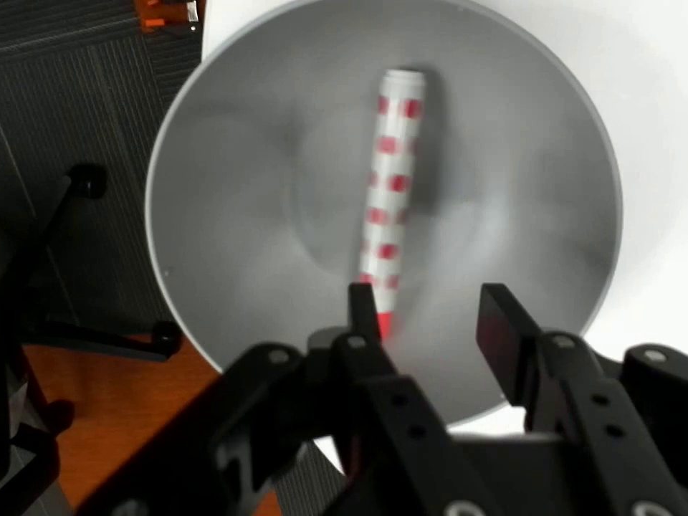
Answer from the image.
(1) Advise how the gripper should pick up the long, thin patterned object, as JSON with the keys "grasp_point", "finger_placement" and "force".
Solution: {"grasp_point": "near the middle of its length", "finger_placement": "one finger on each long side", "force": "gentle"}
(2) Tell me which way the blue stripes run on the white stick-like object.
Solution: The white stick-like object has red square-like patches, not blue stripes.
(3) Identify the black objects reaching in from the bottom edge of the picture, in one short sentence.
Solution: They are the fingers of a black gripper.
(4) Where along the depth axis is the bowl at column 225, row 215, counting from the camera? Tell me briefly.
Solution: I'd estimate 22 cm.
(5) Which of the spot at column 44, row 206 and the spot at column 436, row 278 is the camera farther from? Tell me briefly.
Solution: The farther one is the spot at column 44, row 206.
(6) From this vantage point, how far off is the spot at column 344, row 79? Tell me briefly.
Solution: Approximately 22 cm.
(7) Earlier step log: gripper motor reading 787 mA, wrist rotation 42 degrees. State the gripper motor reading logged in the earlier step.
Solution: 787 mA
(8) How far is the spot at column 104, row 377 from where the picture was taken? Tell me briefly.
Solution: I'd estimate 123 cm.
